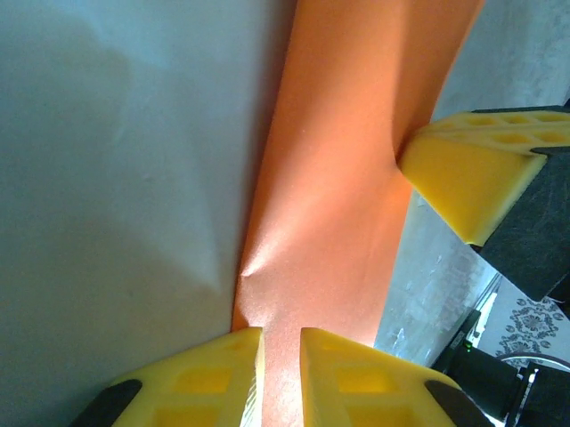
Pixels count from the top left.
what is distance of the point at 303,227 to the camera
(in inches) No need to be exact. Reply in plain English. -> 4 inches from the camera.
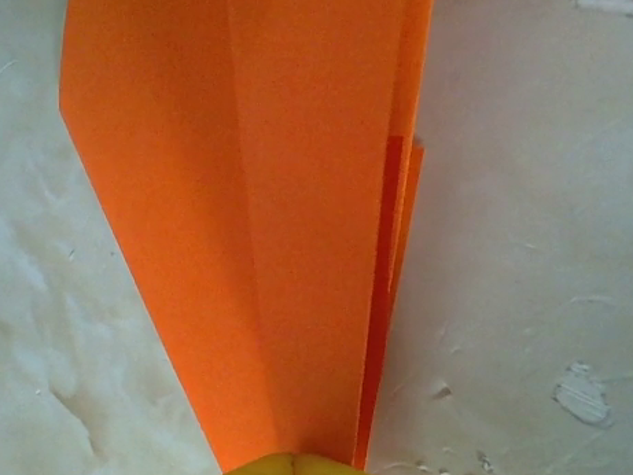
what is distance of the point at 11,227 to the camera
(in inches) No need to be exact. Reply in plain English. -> 6 inches from the camera.
